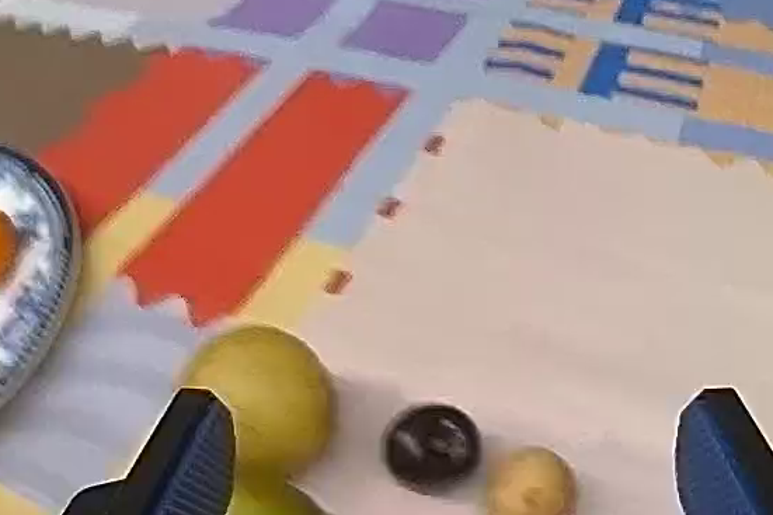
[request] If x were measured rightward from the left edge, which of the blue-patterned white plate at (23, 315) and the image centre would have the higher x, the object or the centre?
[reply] the centre
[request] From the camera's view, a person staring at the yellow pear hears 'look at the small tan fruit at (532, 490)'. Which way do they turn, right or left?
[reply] right
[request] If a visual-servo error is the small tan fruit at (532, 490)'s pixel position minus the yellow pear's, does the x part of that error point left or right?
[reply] right
